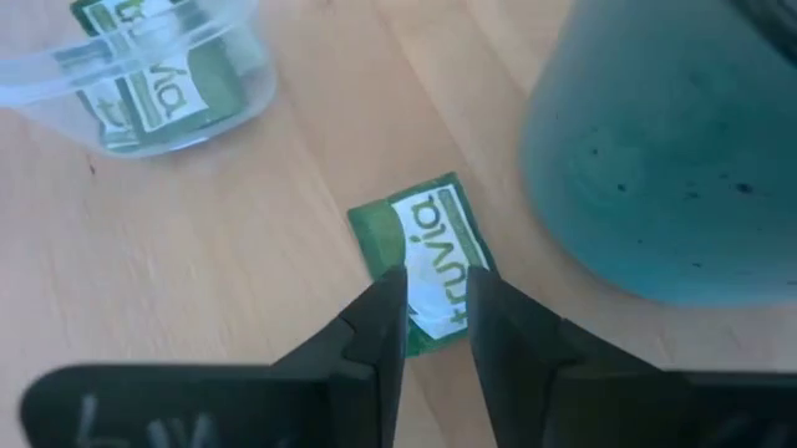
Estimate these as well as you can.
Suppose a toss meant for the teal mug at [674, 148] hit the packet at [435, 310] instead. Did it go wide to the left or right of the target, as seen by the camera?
Left.

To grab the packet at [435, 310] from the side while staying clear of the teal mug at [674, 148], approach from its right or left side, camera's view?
Left.

